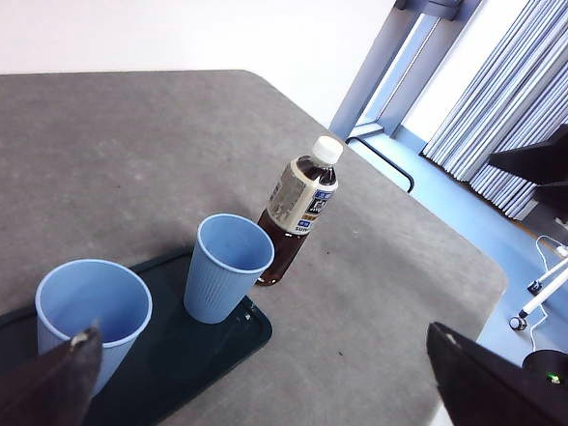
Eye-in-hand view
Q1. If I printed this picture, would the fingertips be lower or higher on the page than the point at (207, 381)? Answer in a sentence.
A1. In the picture, the fingertips appear higher than the point at (207, 381).

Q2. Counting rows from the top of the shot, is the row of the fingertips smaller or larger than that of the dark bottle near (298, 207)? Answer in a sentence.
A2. The row number is larger for the fingertips.

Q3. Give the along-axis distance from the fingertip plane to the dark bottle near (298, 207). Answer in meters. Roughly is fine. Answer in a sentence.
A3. Depth-wise, along the approach, the dark bottle near (298, 207) lies in front of the fingers by 0.39 meters.

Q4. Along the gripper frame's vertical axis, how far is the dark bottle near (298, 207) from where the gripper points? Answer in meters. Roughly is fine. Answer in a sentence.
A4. The up/down offset of the dark bottle near (298, 207) from the tool axis, in the tool frame, is 0.08 meters down.

